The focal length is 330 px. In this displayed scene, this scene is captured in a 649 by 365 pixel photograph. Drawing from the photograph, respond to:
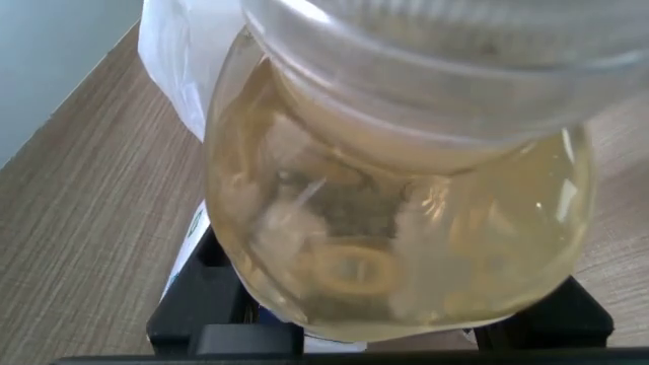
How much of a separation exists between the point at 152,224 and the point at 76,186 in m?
0.051

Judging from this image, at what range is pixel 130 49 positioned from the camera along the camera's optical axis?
30.0cm

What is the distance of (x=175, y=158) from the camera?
262mm

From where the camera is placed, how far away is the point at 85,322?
174 millimetres

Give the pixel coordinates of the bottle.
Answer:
[394, 203]

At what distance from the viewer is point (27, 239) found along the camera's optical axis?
181mm

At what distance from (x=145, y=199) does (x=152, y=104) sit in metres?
0.094

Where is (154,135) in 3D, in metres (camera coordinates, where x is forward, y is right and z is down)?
(0.264, -0.135, -0.037)

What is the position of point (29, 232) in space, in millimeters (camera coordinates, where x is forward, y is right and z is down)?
(183, -163, 29)

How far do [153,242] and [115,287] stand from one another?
35 millimetres

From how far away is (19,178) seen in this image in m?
0.195

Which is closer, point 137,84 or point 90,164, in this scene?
point 90,164

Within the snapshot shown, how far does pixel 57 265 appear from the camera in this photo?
181mm

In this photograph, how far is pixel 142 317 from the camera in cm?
18.9

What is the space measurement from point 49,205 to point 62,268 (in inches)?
1.61

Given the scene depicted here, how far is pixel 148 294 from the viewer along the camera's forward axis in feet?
0.648

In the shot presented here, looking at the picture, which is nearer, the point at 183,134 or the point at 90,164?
the point at 90,164

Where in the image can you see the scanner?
(198, 303)

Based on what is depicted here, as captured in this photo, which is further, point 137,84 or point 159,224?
point 137,84
